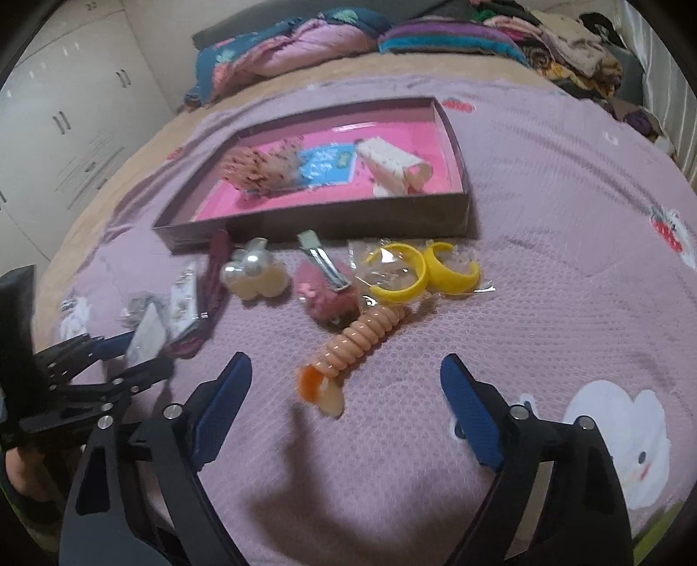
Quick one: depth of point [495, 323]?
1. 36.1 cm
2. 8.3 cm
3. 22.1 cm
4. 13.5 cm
4.

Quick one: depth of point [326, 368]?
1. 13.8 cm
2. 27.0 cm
1.

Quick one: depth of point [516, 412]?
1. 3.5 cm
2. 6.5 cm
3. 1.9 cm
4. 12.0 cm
2.

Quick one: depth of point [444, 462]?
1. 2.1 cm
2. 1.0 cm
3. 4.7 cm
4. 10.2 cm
4.

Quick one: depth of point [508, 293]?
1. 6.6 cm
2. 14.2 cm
2.

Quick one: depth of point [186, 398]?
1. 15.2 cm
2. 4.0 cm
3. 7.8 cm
1.

